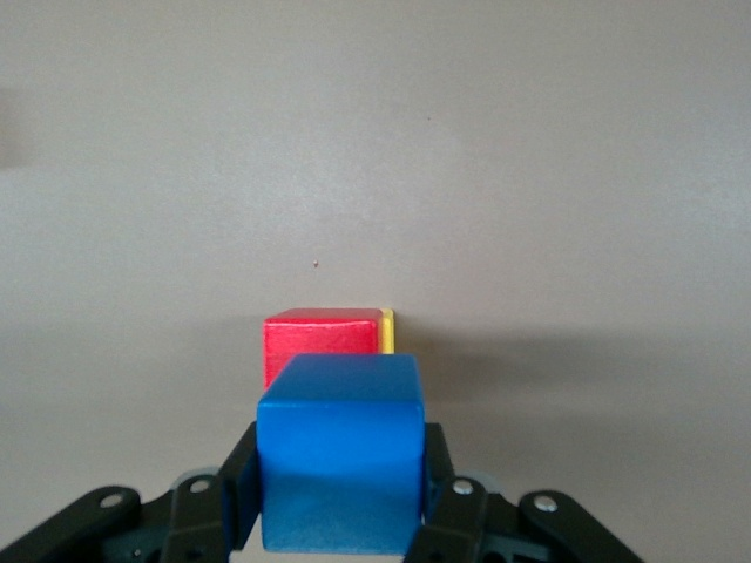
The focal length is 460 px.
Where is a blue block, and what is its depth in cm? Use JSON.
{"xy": [340, 450], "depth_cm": 13.8}
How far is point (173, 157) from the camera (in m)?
0.294
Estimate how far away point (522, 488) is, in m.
0.288
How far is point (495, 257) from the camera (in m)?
0.283
